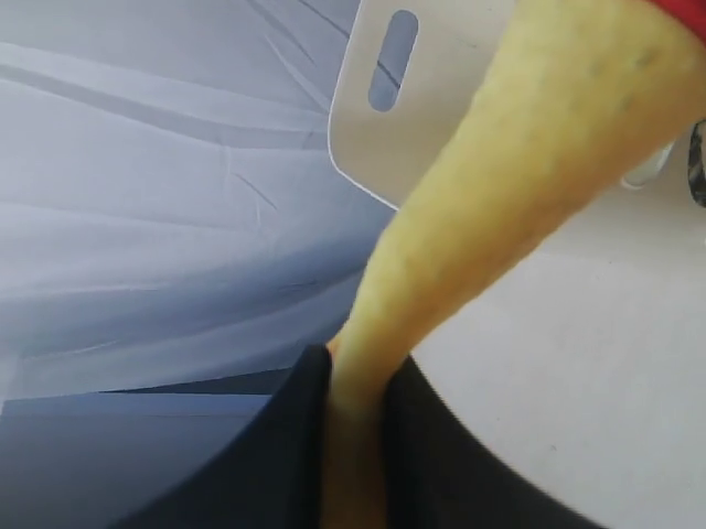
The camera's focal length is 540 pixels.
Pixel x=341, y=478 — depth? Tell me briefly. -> 100 mm from the camera.
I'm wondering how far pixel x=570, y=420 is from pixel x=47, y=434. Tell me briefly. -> About 803 mm apart.
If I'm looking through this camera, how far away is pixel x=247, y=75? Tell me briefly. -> Somewhere near 534 mm.
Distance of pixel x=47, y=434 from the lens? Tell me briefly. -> Roughly 845 mm from the viewpoint.
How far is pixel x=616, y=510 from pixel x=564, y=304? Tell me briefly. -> approx 126 mm
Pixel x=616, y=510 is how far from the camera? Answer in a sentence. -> I'd say 317 mm.
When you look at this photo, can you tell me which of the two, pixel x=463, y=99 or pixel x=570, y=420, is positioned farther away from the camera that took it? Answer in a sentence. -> Pixel x=463, y=99 is more distant.
